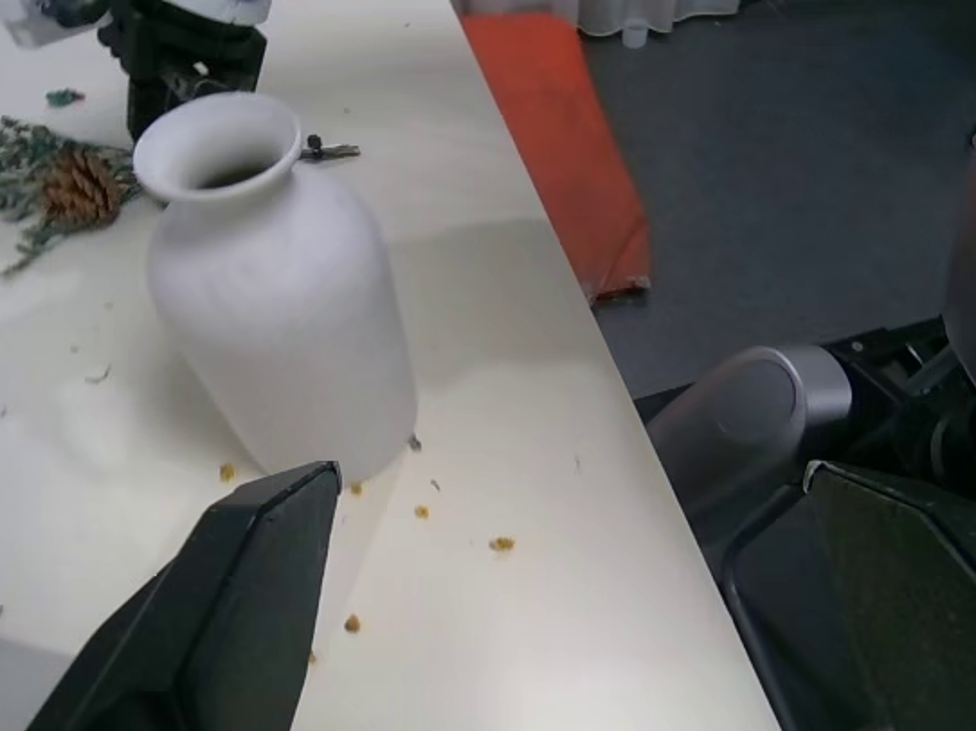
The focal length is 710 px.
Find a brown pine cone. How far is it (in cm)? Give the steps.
Location: (80, 189)
Endpoints: (81, 150), (81, 227)
Apparent size = 227 - 150 = 77 px
Actual size ~ 3.8 cm
Depth = focal length * actual size / apparent size = 710 * 3.8 / 77 = 35.0 cm
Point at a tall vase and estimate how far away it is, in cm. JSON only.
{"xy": [272, 287], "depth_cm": 20.3}
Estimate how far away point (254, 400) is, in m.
0.232
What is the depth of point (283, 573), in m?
0.081
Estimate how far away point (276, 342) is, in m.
0.212
